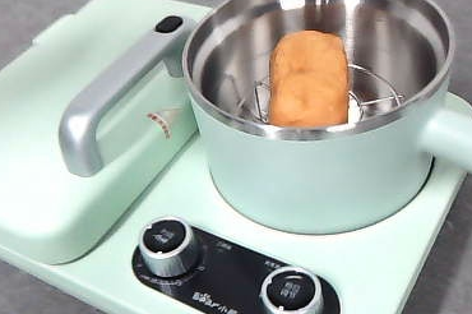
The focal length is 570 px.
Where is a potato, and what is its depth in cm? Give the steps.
Pixel: (309, 79)
Edges: (271, 78), (348, 78)
Span in pixels = 348 − 271 = 77 px
Physical span ≈ 4.4 cm
Distance from the camera = focal length × physical span / span in pixels = 570 × 4.4 / 77 = 32.6 cm
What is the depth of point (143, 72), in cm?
37.4
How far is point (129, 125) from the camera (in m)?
0.386
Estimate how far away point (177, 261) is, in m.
0.336
